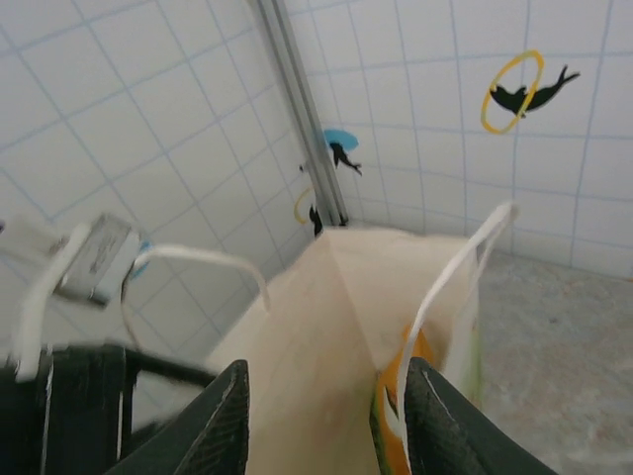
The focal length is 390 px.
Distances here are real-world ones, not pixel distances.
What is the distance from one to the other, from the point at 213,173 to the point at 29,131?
229 mm

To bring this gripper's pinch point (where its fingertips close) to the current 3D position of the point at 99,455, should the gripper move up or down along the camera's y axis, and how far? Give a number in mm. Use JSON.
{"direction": "down", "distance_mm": 55}

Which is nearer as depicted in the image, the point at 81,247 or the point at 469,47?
the point at 81,247

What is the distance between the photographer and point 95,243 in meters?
0.186

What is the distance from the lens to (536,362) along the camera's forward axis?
1.459ft

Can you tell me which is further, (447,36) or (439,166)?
(439,166)

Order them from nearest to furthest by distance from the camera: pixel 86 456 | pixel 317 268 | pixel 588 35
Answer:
pixel 86 456 → pixel 317 268 → pixel 588 35

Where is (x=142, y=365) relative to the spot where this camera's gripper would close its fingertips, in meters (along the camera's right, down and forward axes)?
(-0.090, 0.029, 0.096)

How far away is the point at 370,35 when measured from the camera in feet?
1.694

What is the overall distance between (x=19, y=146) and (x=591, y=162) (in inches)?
24.83

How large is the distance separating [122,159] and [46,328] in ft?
0.707

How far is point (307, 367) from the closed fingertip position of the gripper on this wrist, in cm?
21.5

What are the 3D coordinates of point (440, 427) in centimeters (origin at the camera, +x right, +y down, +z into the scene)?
(2.1, 3.3, 6.7)

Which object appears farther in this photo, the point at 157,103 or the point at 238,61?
the point at 238,61

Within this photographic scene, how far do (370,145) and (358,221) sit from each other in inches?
7.07

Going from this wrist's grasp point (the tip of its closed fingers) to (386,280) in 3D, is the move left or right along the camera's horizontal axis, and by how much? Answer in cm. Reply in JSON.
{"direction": "right", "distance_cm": 5.1}

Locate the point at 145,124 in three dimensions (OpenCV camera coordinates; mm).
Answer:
(-219, -143, 483)

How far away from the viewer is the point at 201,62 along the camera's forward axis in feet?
1.707

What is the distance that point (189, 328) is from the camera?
0.599 m

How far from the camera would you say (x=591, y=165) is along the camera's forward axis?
0.453m

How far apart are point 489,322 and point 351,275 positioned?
0.902 feet

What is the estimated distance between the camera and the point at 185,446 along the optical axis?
5.7 centimetres

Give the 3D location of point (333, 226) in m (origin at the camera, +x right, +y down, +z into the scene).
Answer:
(0.028, -0.025, 0.797)

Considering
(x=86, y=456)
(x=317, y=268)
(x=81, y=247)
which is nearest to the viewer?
(x=86, y=456)

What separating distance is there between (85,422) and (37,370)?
34 millimetres

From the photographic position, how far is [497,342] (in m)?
0.477

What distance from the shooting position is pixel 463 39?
45.0 cm
